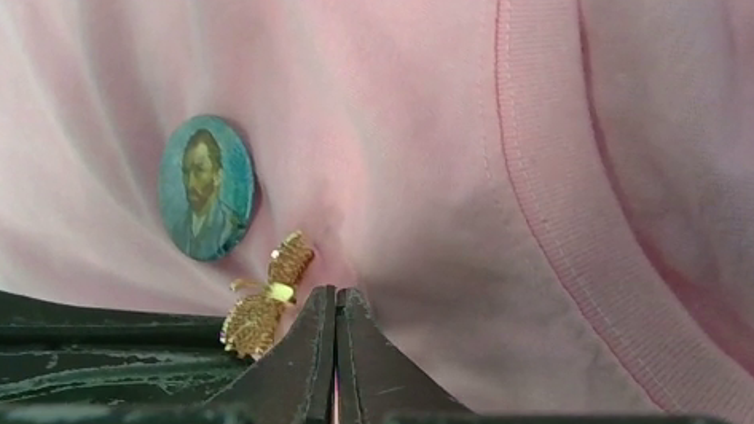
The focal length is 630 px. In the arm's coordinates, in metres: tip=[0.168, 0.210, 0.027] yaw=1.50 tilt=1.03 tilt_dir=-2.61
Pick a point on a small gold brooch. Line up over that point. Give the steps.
Small gold brooch: pixel (251, 325)
Going straight down, the gripper lands at: (364, 298)
Gap right in the image ≈ -0.014 m
Gap up in the image ≈ -0.005 m
Image right, in the arm's axes = (cos(yaw), sin(yaw)) = (cos(1.50), sin(1.50)) = (0.071, 0.997)
Image up, in the arm's axes = (-sin(yaw), cos(yaw)) = (-0.997, 0.071)
Move = gap right * image right + gap up * image up = -0.014 * (0.071, 0.997) + (-0.005) * (-0.997, 0.071) = (0.004, -0.014) m
New position = tip + move = (0.168, 0.210) + (0.004, -0.014) = (0.172, 0.196) m
Distance to move = sqrt(0.004^2 + (-0.014)^2) = 0.015 m
Lined up before the move (within 0.02 m)? 0.015 < 0.02, so yes
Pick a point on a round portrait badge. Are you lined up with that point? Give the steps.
Round portrait badge: pixel (204, 182)
Going straight down, the gripper lands at: (364, 298)
Gap right in the image ≈ -0.059 m
Gap up in the image ≈ 0.029 m
Image right, in the arm's axes = (cos(yaw), sin(yaw)) = (cos(1.50), sin(1.50)) = (0.071, 0.997)
Image up, in the arm's axes = (-sin(yaw), cos(yaw)) = (-0.997, 0.071)
Move = gap right * image right + gap up * image up = -0.059 * (0.071, 0.997) + 0.029 * (-0.997, 0.071) = (-0.033, -0.057) m
New position = tip + move = (0.168, 0.210) + (-0.033, -0.057) = (0.135, 0.153) m
Distance to move = sqrt((-0.033)^2 + (-0.057)^2) = 0.066 m
Lined up (within 0.02 m)? 0.066 >= 0.02, so no
